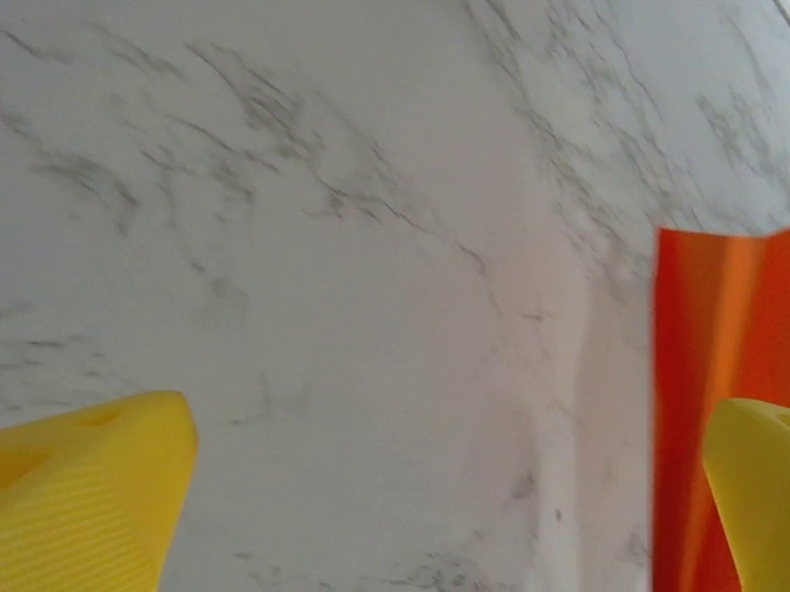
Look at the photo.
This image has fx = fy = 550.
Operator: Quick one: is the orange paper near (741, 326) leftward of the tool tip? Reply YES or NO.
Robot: NO.
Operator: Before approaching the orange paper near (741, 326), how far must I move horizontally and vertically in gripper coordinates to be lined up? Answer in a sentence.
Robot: The alignment correction needed for the orange paper near (741, 326) in the gripper's own frame is 111 mm right and 53 mm down.
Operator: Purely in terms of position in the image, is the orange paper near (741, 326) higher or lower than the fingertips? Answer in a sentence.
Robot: The orange paper near (741, 326) is higher in the image.
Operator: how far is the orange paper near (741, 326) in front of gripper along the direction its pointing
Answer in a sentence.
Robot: Depth-wise, along the approach, the orange paper near (741, 326) lies in front of the fingers by 101 mm.
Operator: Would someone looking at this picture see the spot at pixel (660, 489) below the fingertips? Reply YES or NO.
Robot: YES.
